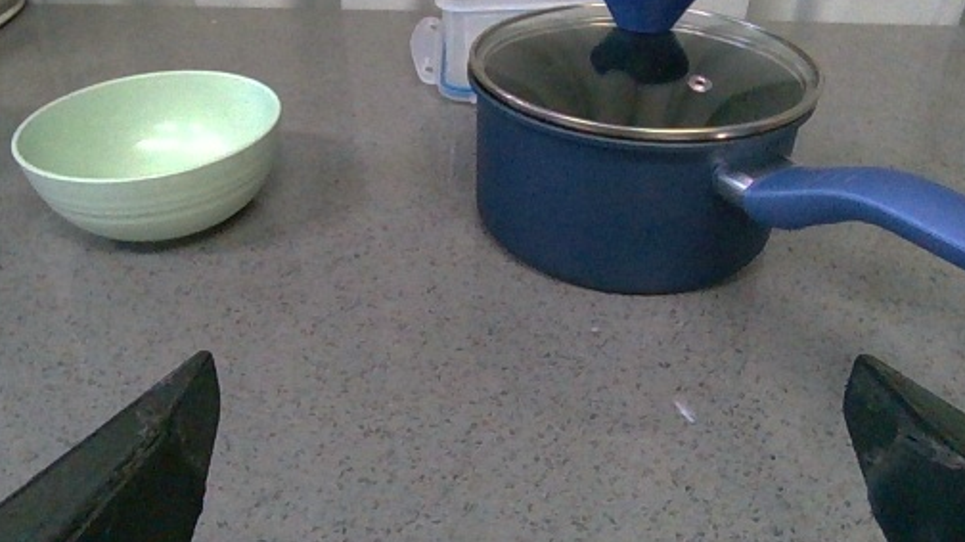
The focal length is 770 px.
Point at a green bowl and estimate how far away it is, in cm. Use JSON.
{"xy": [150, 156], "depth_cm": 45.5}
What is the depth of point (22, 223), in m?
0.420
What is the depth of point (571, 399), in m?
0.305
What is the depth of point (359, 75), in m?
0.604
